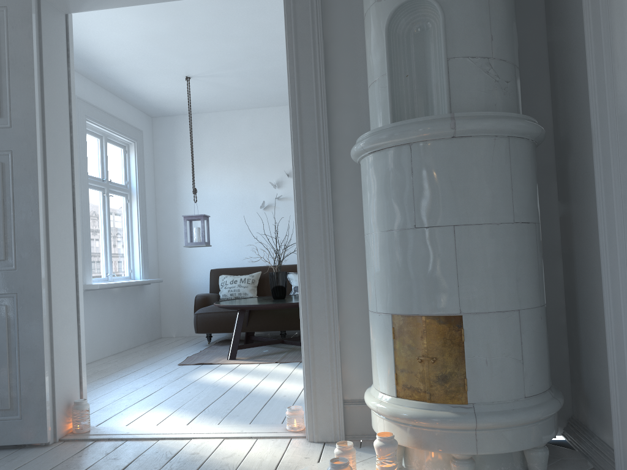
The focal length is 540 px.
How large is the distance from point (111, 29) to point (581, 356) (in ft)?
13.5

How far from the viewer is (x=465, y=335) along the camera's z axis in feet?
6.27

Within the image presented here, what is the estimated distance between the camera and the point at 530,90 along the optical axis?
8.26ft

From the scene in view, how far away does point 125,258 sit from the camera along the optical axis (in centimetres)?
621

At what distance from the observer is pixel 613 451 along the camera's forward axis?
200cm

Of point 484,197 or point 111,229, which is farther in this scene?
point 111,229

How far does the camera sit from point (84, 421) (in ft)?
9.36

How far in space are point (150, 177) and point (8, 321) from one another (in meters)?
4.33

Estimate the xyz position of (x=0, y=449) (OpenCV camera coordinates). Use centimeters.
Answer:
(-155, 101, 269)

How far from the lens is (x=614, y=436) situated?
184cm

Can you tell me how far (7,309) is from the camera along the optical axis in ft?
8.89

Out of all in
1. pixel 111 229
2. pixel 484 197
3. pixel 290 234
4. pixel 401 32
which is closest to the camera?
pixel 484 197

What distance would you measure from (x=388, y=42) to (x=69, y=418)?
2.45 m

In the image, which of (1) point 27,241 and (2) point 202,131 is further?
(2) point 202,131

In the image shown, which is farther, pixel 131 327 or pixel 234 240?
pixel 234 240

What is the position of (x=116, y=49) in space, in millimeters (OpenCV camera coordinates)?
(-1743, -1723, 4793)

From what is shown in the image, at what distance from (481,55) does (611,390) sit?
1268 mm

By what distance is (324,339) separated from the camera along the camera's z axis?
256 centimetres

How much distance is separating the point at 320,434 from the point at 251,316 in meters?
3.24

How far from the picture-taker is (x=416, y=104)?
7.05ft

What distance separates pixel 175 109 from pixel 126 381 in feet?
12.0

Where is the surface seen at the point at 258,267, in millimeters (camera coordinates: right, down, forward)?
(-665, 266, 6520)

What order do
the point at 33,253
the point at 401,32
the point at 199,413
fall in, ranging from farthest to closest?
the point at 199,413, the point at 33,253, the point at 401,32
